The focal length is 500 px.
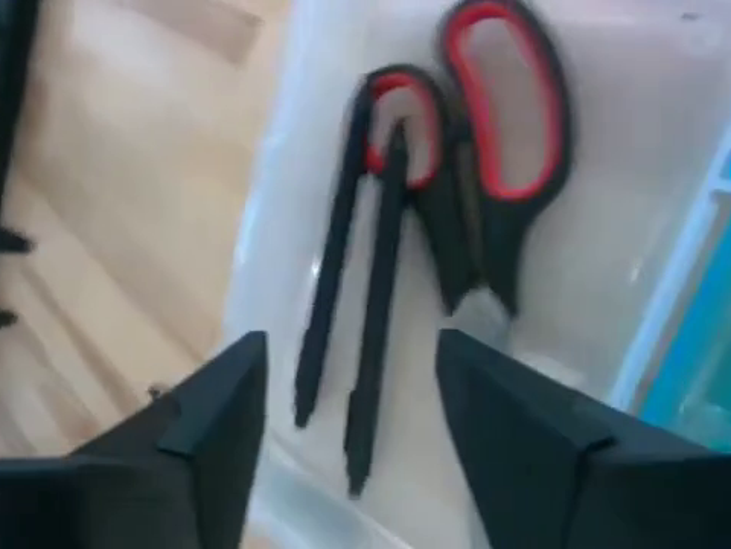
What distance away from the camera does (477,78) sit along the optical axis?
0.528 ft

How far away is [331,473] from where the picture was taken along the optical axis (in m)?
0.205

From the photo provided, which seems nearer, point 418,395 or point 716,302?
point 716,302

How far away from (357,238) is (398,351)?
45 mm

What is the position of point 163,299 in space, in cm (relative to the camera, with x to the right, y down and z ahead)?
(-11.2, 1.4, 26.3)

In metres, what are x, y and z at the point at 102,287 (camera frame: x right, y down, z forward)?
(-0.165, 0.008, 0.293)

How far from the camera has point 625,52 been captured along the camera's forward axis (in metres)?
0.148

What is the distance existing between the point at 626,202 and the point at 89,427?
0.328 meters

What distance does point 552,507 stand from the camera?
0.225 ft

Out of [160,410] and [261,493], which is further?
[261,493]

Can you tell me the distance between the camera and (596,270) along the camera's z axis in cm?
15.1

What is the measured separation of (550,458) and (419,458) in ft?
0.402

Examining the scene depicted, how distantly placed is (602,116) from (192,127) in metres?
0.187

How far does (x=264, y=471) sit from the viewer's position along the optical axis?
22.6 centimetres

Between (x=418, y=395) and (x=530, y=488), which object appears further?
(x=418, y=395)

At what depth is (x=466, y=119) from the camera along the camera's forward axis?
16.0 cm

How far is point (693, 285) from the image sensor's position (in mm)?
142
